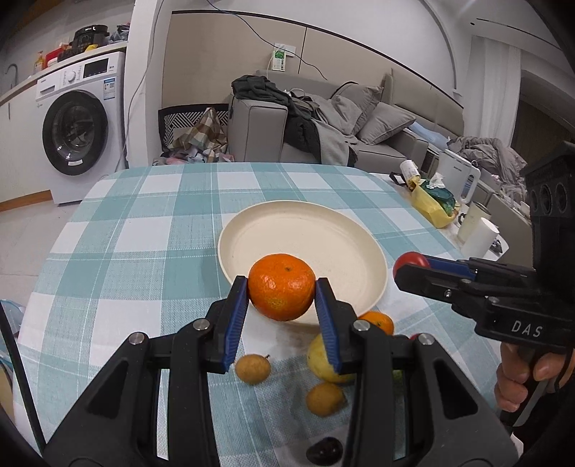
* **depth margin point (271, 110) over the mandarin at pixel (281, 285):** 36.5 inches
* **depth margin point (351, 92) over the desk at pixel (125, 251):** 46.8 inches
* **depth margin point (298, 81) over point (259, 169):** 39.1 inches
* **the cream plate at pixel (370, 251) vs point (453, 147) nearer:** The cream plate at pixel (370, 251)
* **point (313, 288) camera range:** 4.8 inches
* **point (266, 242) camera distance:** 12.5 inches
